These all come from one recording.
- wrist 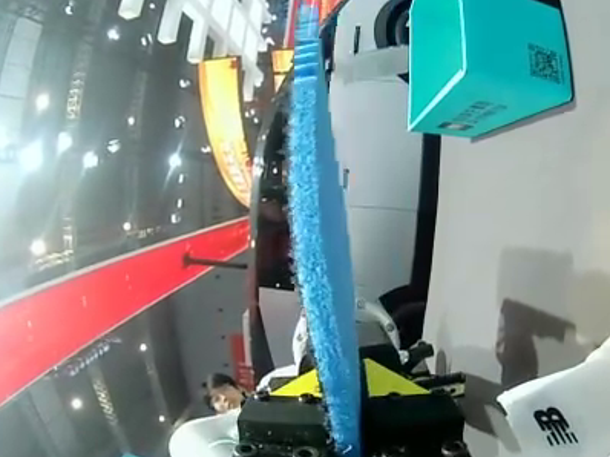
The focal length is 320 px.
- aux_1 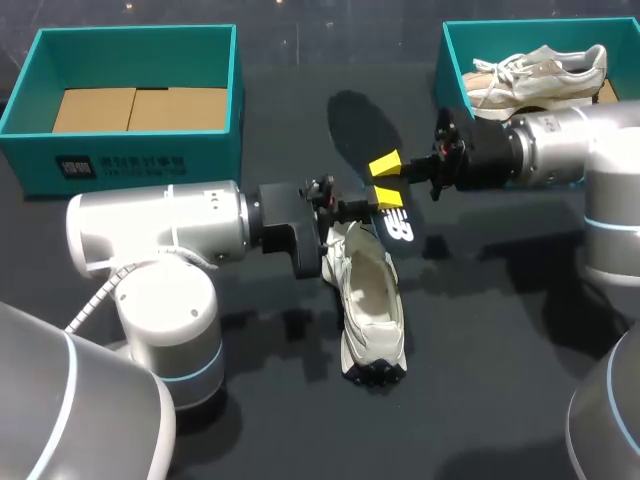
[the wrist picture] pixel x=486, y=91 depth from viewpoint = 302 mm
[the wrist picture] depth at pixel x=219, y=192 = 6181 mm
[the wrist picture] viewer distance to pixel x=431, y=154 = 2498 mm
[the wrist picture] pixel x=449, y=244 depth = 745 mm
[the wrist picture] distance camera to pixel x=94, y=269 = 4294 mm
